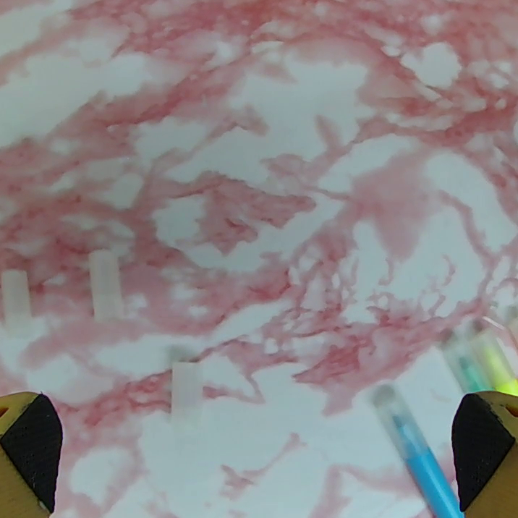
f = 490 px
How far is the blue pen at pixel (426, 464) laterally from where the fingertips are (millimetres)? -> 101 millimetres to the right
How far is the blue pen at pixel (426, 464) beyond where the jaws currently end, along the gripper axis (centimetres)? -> Approx. 6.2 centimetres
